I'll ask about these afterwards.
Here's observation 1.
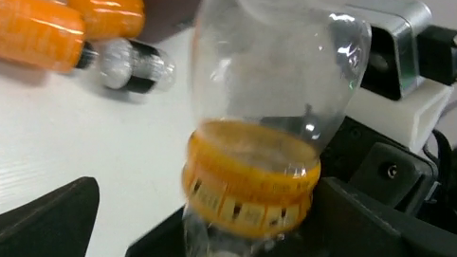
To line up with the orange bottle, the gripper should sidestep left.
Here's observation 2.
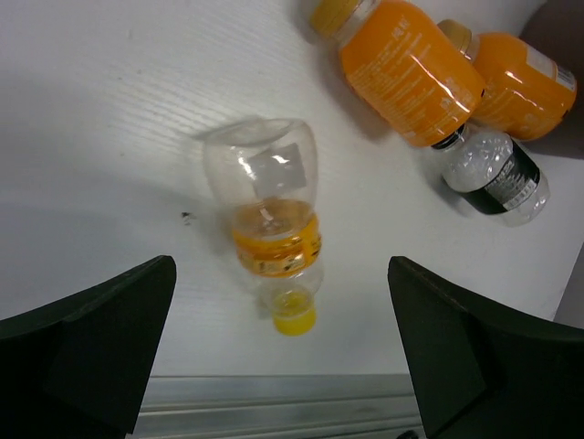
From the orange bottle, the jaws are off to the left as seen in the photo.
